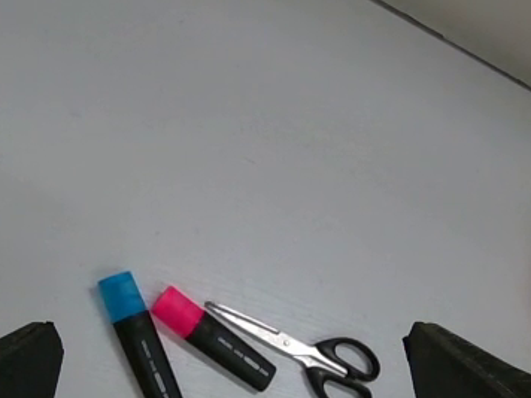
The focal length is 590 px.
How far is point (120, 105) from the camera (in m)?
0.476
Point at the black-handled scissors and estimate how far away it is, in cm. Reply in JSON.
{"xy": [327, 367], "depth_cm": 47.2}
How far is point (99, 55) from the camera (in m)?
0.483
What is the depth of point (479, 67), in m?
0.702
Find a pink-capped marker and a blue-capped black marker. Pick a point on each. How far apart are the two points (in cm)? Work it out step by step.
Pink-capped marker: at (173, 307), depth ≈ 42.2 cm
Blue-capped black marker: at (121, 295), depth ≈ 40.8 cm
Gap across the image ≈ 3.6 cm
Depth gap = 42.2 - 40.8 = 1.4 cm
Total distance = √(gap across the image² + depth gap²) = √(3.6² + 1.4²) = 3.9 cm
